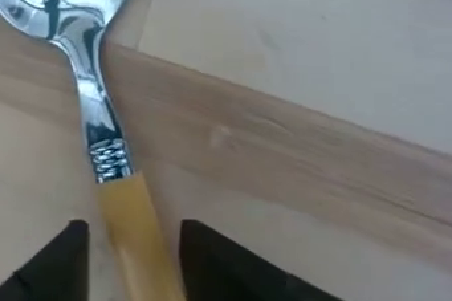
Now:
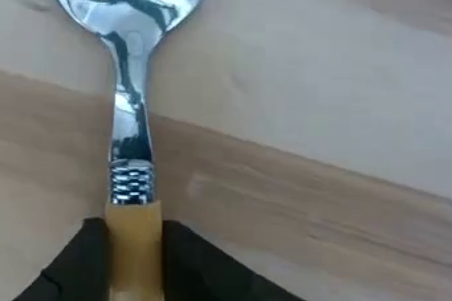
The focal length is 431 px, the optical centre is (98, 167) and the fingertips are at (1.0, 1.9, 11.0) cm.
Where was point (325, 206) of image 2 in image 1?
[345, 164]
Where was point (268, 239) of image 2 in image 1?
[290, 193]
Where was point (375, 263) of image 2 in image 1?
[397, 222]
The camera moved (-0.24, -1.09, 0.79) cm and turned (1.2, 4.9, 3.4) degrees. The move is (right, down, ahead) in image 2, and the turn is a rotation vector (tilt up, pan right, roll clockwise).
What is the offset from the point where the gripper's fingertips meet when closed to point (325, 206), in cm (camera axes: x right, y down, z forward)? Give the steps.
In image 1: (345, 164)
Lens distortion: small
With the camera's turn undone = (345, 164) rotated by (-1.2, -4.9, -3.4) degrees = (298, 160)
Parallax in y = 160 - 206 = -46 px
Pixels from centre = 160 - 167 = -7 px
Depth = (focal length * move down - pixels from centre * move ahead) / parallax = (431 * (-1.09) - (-7) * 0.79) / (-46) = (-469.79 - (-5.53)) / (-46) = -464.26 / (-46) = 10.1 cm
Right of the camera = (x - centre x) * depth / focal length = (325 - 98) * 10.1 / 431 = 5.3 cm
Down from the camera = (y - centre y) * depth / focal length = (206 - 167) * 10.1 / 431 = 0.9 cm
From the fingertips = (right, down, depth) - fingertips = (5.3, 0.9, 10.1) - (1.0, 1.9, 11.0) = (4.3, -1.0, -0.9) cm
Would the fingertips close on that exact spot? maybe
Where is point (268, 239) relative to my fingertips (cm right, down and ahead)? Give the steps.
In image 1: (290, 193)
Lens distortion: small
With the camera's turn undone = (290, 193) rotated by (-1.2, -4.9, -3.4) degrees = (249, 191)
Parallax in y = 191 - 239 = -48 px
Pixels from centre = 191 - 167 = 24 px
Depth = (focal length * move down - pixels from centre * move ahead) / parallax = (431 * (-1.09) - 24 * 0.79) / (-48) = (-469.79 - 18.96) / (-48) = -488.75 / (-48) = 10.2 cm
Right of the camera = (x - centre x) * depth / focal length = (268 - 98) * 10.2 / 431 = 4.0 cm
Down from the camera = (y - centre y) * depth / focal length = (239 - 167) * 10.2 / 431 = 1.7 cm
From the fingertips = (right, down, depth) - fingertips = (4.0, 1.7, 10.2) - (1.0, 1.9, 11.0) = (3.0, -0.2, -0.8) cm
Would the fingertips close on that exact spot? maybe
